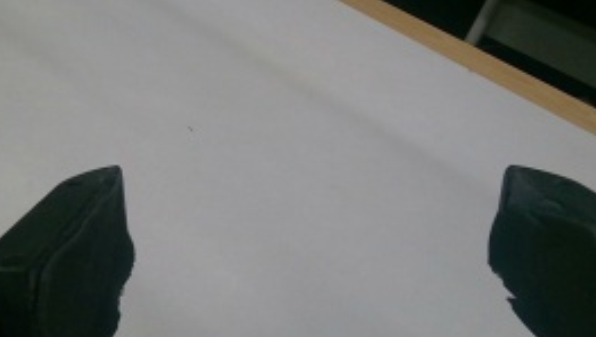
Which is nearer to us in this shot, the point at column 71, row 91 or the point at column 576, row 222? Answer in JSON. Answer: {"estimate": "point at column 576, row 222"}
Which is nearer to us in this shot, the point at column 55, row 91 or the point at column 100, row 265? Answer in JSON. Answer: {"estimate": "point at column 100, row 265"}
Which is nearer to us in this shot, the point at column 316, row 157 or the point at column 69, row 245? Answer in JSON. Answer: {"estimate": "point at column 69, row 245"}
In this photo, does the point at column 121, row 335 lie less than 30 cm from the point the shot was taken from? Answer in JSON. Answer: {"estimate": true}
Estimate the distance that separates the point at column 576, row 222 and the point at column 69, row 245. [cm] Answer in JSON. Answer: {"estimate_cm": 7.5}
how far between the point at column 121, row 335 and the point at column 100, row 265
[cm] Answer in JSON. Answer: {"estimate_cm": 9.9}
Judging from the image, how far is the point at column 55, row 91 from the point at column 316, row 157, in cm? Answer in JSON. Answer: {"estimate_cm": 13.9}
